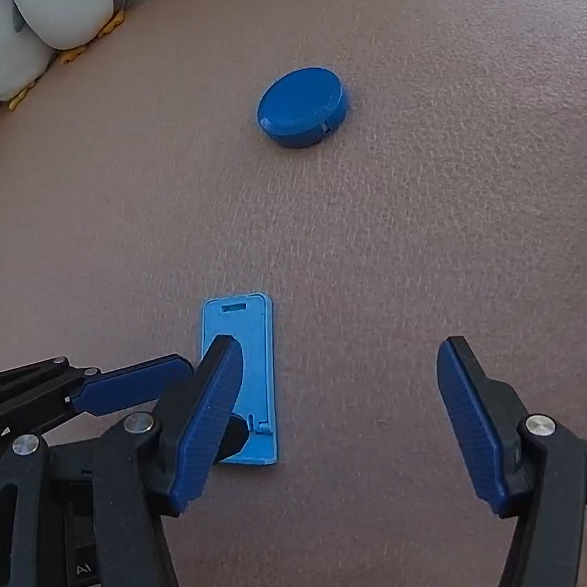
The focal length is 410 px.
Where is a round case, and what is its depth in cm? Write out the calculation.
Pixel: (303, 105)
Endpoints: (265, 133), (341, 82)
Span in pixels = sqrt((341 - 265)**2 + (133 - 82)**2) = 92 px
Actual span ~ 4.9 cm
Depth = focal length * actual span / span in pixels = 410 * 4.9 / 92 = 21.8 cm
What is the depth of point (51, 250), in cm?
26.1
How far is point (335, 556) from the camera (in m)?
0.131
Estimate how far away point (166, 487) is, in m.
0.061
